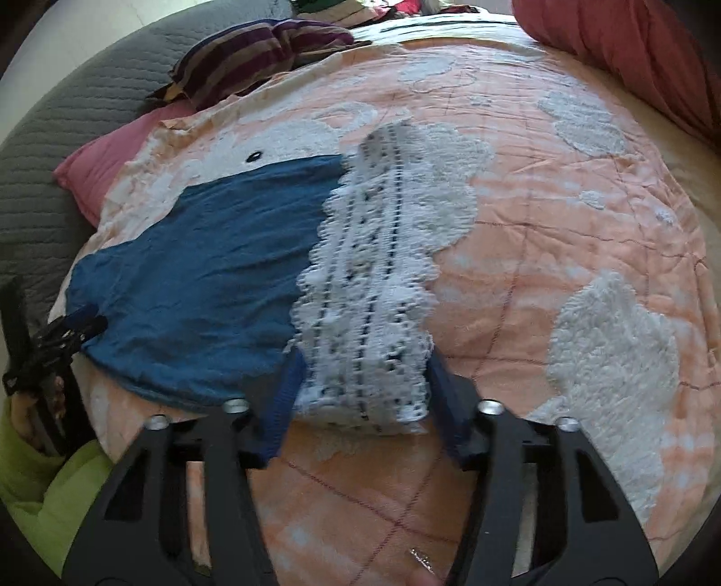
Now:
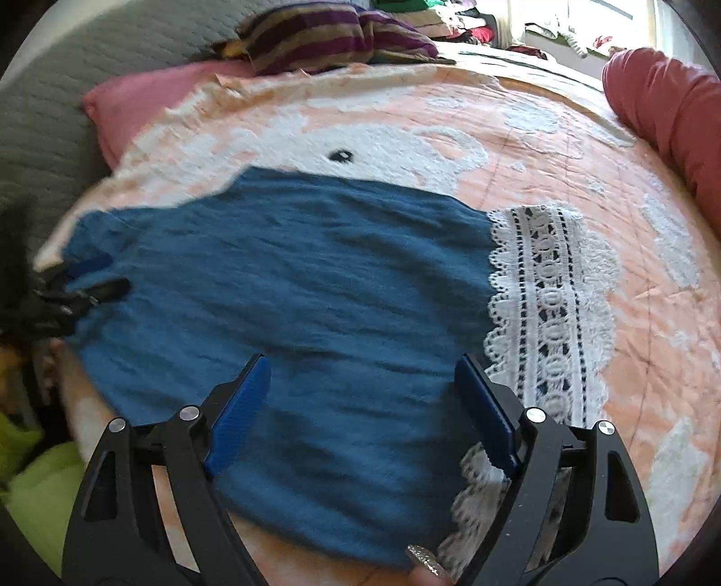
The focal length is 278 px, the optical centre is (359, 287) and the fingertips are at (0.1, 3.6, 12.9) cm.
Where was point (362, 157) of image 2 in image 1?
[268, 152]
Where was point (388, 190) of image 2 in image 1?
[276, 166]
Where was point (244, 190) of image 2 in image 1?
[187, 205]
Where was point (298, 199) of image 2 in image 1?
[214, 195]
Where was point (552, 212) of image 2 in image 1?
[384, 126]
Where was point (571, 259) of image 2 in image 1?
[398, 151]
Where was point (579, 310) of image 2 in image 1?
[402, 184]
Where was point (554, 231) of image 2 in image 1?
[383, 139]
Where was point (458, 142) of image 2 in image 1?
[350, 112]
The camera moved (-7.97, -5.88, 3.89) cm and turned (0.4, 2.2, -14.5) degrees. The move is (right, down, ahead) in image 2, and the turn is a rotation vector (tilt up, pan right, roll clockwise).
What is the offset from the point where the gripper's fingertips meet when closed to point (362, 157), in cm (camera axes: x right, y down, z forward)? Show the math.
Match in image 1: (268, 152)
Lens distortion: too large to triangulate
Estimated depth ≈ 26.2 cm
Right of the camera ≈ 0.3 cm
Down from the camera ≈ -13.3 cm
Offset = (right, down, depth) - fingertips = (0.3, -13.3, 26.2) - (0.1, 3.6, 12.9) = (0.2, -16.9, 13.3) cm
Between the fingers? no
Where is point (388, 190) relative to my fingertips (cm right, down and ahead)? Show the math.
Match in image 1: (276, 166)
Lens distortion: too large to triangulate
Estimated depth ≈ 19.7 cm
Right of the camera ≈ 2.2 cm
Down from the camera ≈ -7.2 cm
Offset = (right, down, depth) - fingertips = (2.2, -7.2, 19.7) - (0.1, 3.6, 12.9) = (2.1, -10.8, 6.8) cm
Between the fingers? no
